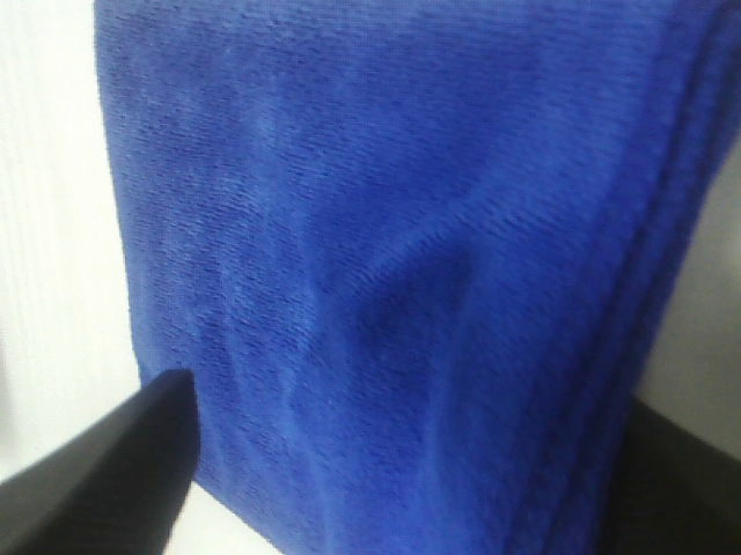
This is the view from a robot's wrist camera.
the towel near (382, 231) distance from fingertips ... 0.038m.
